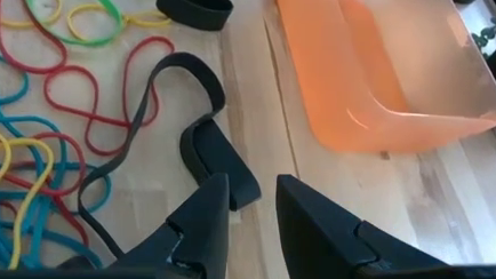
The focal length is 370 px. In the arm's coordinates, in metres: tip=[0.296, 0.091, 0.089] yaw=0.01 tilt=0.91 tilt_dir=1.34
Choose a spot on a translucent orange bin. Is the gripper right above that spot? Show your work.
Translucent orange bin: at (388, 53)
Going straight down, the gripper lands at: (187, 259)
Offset right in the image: about 0.182 m
Offset up in the image: about 0.196 m
Image right, in the arm's axes = (cos(yaw), sin(yaw)) = (cos(0.01), sin(0.01)) = (1.000, 0.010)
Image up, in the arm's axes = (-sin(yaw), cos(yaw)) = (-0.010, 1.000)
Move = offset right * image right + offset up * image up = 0.182 * (1.000, 0.010) + 0.196 * (-0.010, 1.000) = (0.180, 0.198) m
Target = tip + move = (0.296, 0.091) + (0.180, 0.198) = (0.476, 0.289) m
Length of the move = sqrt(0.180^2 + 0.198^2) = 0.268 m
Lined up (within 0.02 m)? 0.268 >= 0.02, so no
